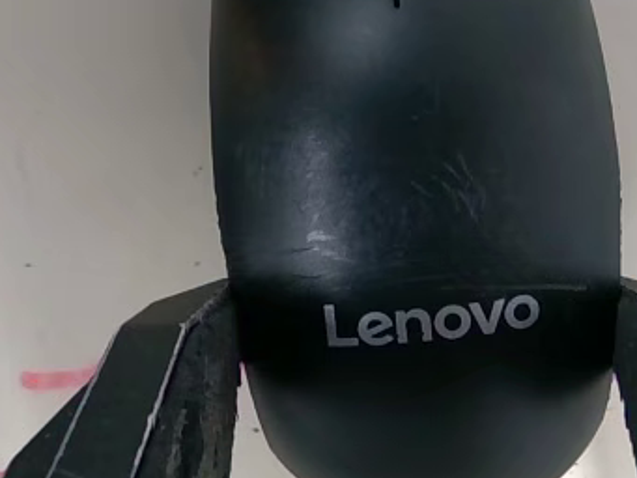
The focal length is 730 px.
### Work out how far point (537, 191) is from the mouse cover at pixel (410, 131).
17 millimeters

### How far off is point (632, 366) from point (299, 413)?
41 millimeters

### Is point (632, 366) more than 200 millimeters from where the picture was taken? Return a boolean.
false

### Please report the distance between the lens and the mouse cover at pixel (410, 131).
88 millimeters

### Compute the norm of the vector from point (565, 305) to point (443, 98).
29 millimeters

